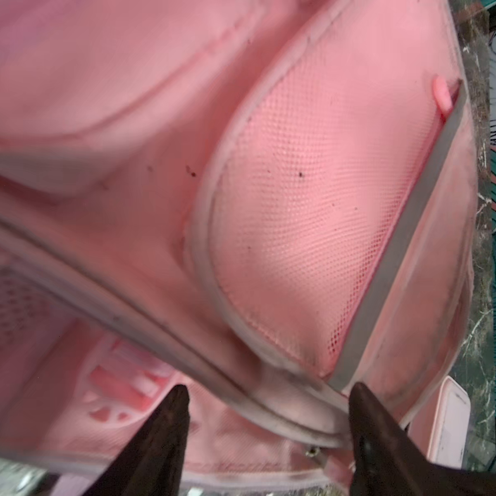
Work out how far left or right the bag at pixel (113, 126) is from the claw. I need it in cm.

3.8cm left.

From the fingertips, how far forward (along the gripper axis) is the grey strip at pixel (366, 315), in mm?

About 29mm.

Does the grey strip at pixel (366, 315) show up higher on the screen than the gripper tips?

Yes.

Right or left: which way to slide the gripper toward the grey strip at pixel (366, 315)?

Right.

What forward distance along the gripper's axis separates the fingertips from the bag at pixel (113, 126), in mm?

About 15mm.

